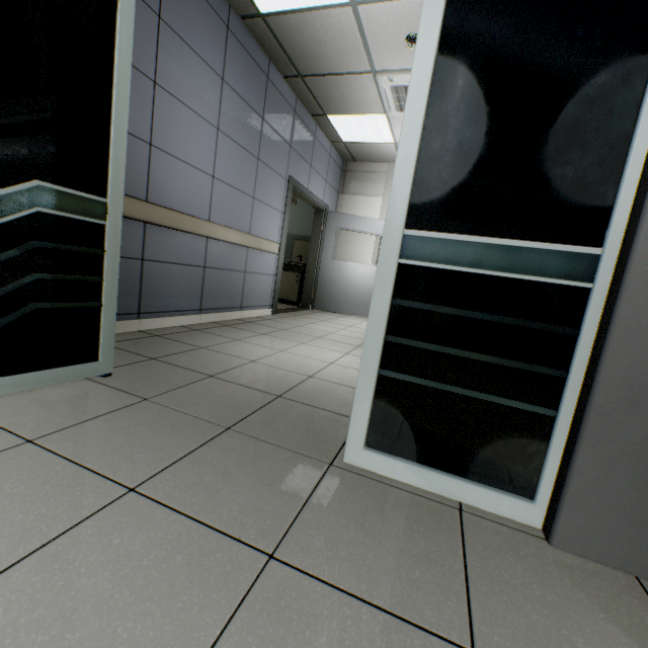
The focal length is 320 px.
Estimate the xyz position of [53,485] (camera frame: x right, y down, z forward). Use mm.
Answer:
(-825, 492, 987)

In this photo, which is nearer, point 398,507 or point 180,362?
point 398,507

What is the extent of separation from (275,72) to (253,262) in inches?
96.9

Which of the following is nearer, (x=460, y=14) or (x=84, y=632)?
(x=84, y=632)

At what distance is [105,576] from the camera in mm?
743

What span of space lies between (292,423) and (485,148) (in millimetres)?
1412

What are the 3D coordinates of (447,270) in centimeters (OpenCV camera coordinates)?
(45, -19, 119)

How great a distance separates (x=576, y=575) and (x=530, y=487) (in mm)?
257

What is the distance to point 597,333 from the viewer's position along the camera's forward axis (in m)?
1.02

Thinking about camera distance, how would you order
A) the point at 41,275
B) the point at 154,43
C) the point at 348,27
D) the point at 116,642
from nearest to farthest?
the point at 116,642 < the point at 41,275 < the point at 154,43 < the point at 348,27

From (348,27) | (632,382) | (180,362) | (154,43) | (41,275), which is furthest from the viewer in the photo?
(348,27)

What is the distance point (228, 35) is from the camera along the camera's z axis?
334cm

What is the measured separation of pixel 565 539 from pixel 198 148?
12.8ft

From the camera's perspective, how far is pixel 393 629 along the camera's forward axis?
0.73m

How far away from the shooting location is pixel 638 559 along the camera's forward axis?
0.98m

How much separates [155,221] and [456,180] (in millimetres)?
2651

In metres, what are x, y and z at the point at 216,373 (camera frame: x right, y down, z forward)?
(-0.73, 0.33, 2.18)

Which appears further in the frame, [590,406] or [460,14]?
[460,14]

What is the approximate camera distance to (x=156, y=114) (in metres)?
2.76

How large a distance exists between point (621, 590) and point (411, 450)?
26.4 inches

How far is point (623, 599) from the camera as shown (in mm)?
896

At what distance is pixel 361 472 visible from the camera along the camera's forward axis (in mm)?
1305

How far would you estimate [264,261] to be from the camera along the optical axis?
4852mm
